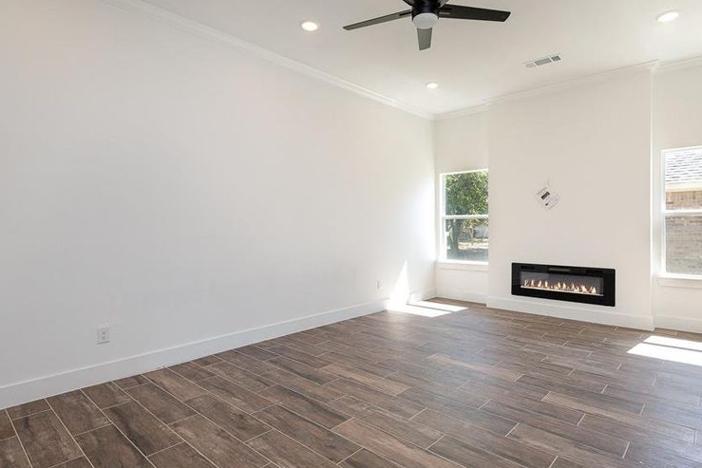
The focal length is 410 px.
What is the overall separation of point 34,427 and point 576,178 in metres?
5.47

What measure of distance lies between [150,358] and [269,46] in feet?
9.87

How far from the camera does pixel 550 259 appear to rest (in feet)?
16.9

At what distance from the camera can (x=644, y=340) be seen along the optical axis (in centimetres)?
403

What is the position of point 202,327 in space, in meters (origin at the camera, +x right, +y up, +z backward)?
(-1.30, -0.83, -3.72)

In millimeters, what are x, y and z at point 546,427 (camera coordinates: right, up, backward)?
(1129, -1114, -2333)

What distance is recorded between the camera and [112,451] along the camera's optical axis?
7.26ft

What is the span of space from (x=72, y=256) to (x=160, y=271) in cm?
61

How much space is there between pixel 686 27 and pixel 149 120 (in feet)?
15.3

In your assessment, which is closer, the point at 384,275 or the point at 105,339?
the point at 105,339

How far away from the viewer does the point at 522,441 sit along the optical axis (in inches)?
86.2

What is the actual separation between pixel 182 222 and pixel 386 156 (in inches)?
118

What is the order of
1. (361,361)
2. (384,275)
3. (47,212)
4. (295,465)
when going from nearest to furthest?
(295,465)
(47,212)
(361,361)
(384,275)

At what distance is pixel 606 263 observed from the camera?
469 cm

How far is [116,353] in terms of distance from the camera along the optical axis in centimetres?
319

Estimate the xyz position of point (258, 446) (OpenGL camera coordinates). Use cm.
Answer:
(-48, -113, -222)

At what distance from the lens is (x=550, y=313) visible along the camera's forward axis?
5106mm

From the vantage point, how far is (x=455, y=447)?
7.08 feet

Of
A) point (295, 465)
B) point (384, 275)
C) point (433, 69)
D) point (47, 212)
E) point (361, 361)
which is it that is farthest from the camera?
point (384, 275)

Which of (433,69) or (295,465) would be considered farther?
(433,69)

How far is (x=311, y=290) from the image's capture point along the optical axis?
183 inches

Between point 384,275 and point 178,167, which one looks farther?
point 384,275

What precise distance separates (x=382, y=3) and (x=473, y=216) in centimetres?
373
